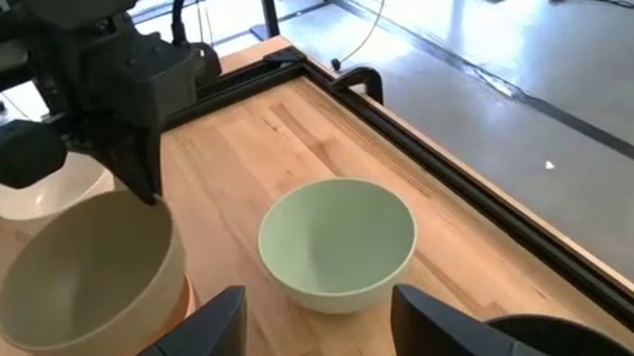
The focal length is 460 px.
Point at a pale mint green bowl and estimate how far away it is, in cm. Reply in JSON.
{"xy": [336, 238], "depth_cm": 50.5}
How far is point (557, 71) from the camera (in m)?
2.225
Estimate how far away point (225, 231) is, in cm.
56.7
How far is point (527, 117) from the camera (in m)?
2.010
